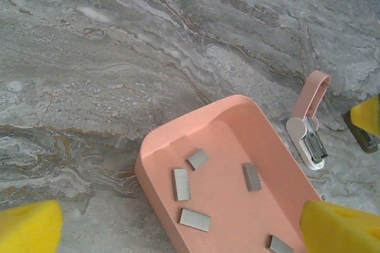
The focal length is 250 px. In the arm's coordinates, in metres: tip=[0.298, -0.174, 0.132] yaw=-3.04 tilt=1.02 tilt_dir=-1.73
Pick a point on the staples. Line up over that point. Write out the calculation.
Staples: at (182, 184)
Spot straight below the gripper: (120, 238)
Gap right in the picture ≈ 0.046 m
Gap up in the picture ≈ 0.044 m
Picture right, in the arm's axes = (cos(yaw), sin(yaw)) = (cos(-3.04), sin(-3.04)) = (-0.995, -0.101)
Picture up, in the arm's axes = (-sin(yaw), cos(yaw)) = (0.101, -0.995)
Move = gap right * picture right + gap up * picture up = 0.046 * (-0.995, -0.101) + 0.044 * (0.101, -0.995) = (-0.041, -0.048) m
Target = tip + move = (0.298, -0.174) + (-0.041, -0.048) = (0.257, -0.222) m
Length of the move = sqrt((-0.041)^2 + (-0.048)^2) = 0.063 m
Already lined up (within 0.02 m)? 0.063 >= 0.02, so no
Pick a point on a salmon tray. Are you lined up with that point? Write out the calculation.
Salmon tray: at (190, 126)
Spot straight below the gripper: (120, 238)
Gap right in the picture ≈ 0.054 m
Gap up in the picture ≈ 0.100 m
Picture right, in the arm's axes = (cos(yaw), sin(yaw)) = (cos(-3.04), sin(-3.04)) = (-0.995, -0.101)
Picture up, in the arm's axes = (-sin(yaw), cos(yaw)) = (0.101, -0.995)
Move = gap right * picture right + gap up * picture up = 0.054 * (-0.995, -0.101) + 0.100 * (0.101, -0.995) = (-0.044, -0.105) m
Target = tip + move = (0.298, -0.174) + (-0.044, -0.105) = (0.254, -0.279) m
Length of the move = sqrt((-0.044)^2 + (-0.105)^2) = 0.114 m
Lined up (within 0.02 m)? 0.114 >= 0.02, so no
